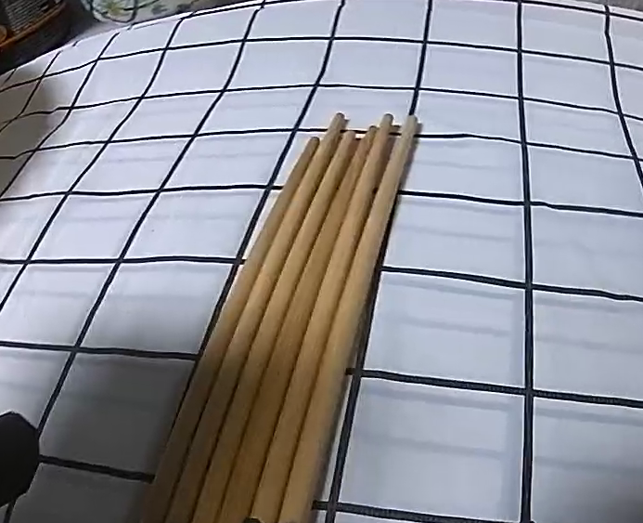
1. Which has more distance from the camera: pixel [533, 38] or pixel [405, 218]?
Pixel [533, 38].
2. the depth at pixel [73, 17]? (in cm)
About 42.8 cm.
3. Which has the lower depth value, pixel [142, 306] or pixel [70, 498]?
Pixel [70, 498].
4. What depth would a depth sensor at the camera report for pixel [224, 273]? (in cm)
About 19.0 cm.
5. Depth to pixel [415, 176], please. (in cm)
About 21.3 cm.
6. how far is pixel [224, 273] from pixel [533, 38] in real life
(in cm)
About 20.3 cm.
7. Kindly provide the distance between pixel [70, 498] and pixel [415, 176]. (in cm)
About 16.0 cm.
